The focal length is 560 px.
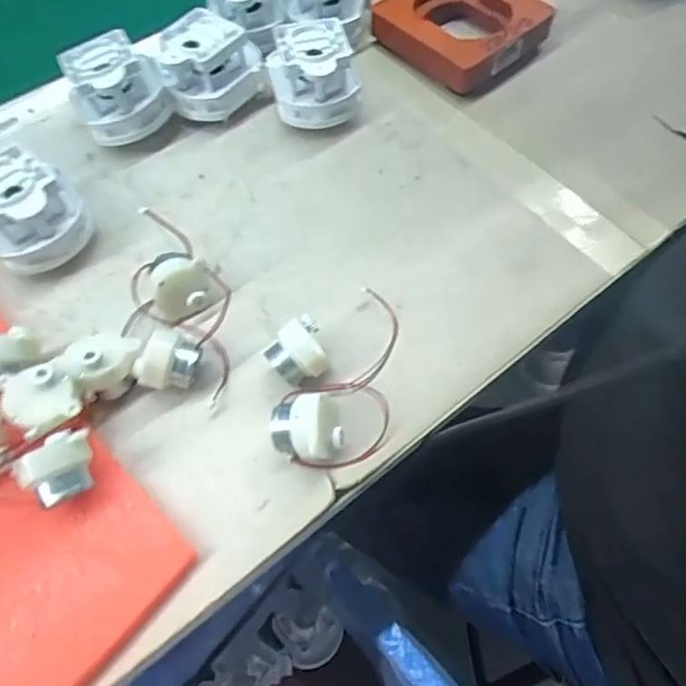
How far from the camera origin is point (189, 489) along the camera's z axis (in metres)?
0.273

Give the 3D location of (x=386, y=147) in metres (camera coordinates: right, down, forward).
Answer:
(0.029, -0.133, 0.381)

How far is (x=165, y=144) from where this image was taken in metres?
0.388

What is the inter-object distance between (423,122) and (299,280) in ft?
0.522

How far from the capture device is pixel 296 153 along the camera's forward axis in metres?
0.382

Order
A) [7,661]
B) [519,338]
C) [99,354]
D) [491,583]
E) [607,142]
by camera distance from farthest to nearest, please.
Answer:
[491,583], [607,142], [519,338], [99,354], [7,661]

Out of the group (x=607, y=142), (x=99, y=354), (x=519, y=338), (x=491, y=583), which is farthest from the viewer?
(x=491, y=583)

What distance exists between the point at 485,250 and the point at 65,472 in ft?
0.839

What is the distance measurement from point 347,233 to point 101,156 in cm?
18.0

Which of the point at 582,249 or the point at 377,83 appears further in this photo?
the point at 377,83

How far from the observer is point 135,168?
1.219ft

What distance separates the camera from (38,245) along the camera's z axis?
0.314 meters

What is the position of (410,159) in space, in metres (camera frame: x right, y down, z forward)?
(0.046, -0.124, 0.377)

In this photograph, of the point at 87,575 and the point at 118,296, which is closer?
the point at 87,575

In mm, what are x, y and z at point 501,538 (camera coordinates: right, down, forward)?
(116, 143, 409)

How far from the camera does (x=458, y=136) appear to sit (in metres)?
0.385

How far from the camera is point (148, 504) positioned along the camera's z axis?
10.52 inches

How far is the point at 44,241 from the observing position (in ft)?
1.033

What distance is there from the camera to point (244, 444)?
0.284m

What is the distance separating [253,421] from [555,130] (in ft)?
0.918

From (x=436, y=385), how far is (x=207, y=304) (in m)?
0.135

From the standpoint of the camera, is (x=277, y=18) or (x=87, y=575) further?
(x=277, y=18)

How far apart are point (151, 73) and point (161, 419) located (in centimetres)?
22.2
